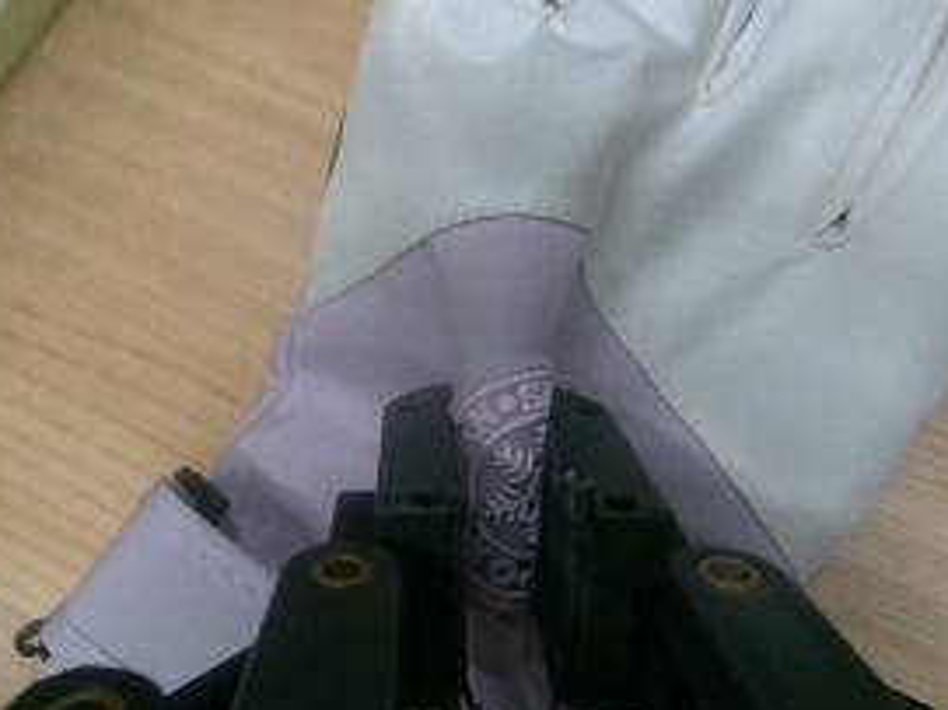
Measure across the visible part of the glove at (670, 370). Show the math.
Physical size: about 9.5 cm
Edges: (331, 192), (879, 480)
Size in pixels = sqrt((879 - 331)^2 + (480 - 192)^2) = 619 px
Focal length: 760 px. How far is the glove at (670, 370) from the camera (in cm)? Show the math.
Depth = focal length * physical size / size in pixels = 760 * 9.5 / 619 = 11.7 cm
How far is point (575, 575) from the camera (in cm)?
7.8
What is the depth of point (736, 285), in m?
0.115
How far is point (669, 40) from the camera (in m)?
0.100
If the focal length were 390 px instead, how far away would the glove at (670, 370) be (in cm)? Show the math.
Depth = focal length * physical size / size in pixels = 390 * 9.5 / 619 = 6.0 cm
